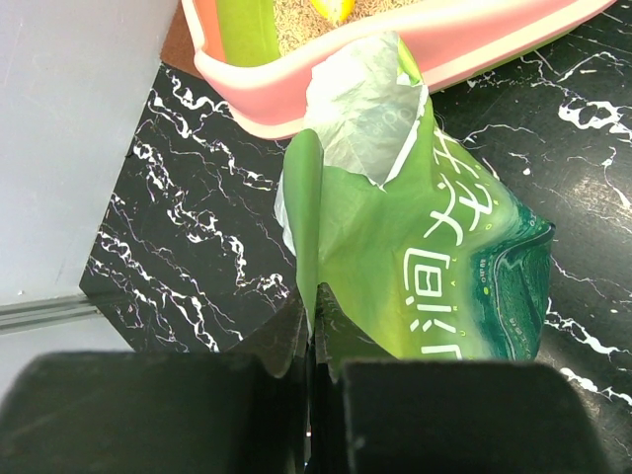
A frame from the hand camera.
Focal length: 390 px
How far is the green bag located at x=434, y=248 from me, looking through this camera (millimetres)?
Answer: approx. 202 mm
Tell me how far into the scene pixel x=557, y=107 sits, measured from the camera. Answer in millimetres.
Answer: approx. 326 mm
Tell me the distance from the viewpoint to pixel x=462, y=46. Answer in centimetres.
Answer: approx. 27 cm
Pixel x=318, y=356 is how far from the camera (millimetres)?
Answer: approx. 79 mm
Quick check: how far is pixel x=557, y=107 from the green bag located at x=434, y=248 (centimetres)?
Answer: approx. 22 cm
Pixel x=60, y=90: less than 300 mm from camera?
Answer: no
